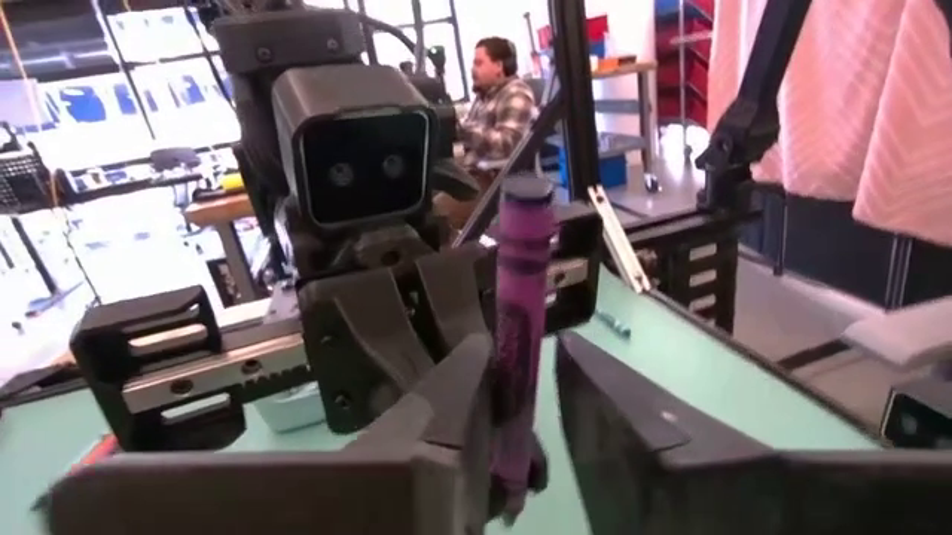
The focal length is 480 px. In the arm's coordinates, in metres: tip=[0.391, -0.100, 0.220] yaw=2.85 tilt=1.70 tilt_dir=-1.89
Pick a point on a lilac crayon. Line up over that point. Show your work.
Lilac crayon: pixel (527, 217)
Where the gripper would land: (541, 466)
Offset right in the image ≈ 0.003 m
Offset up in the image ≈ -0.018 m (measured in the arm's xy plane; from this camera angle, the point appears above the landing spot)
Image right, in the arm's axes = (cos(yaw), sin(yaw)) = (cos(2.85), sin(2.85)) = (-0.958, 0.287)
Image up, in the arm's axes = (-sin(yaw), cos(yaw)) = (-0.287, -0.958)
Move = offset right × image right + offset up × image up = 0.003 × (-0.958, 0.287) + (-0.018) × (-0.287, -0.958) = (0.002, 0.018) m
New position = tip + move = (0.391, -0.100) + (0.002, 0.018) = (0.393, -0.082) m
Length of the move = √(0.002² + 0.018²) = 0.018 m
Lined up already (within 0.02 m)? 0.018 < 0.02, so yes
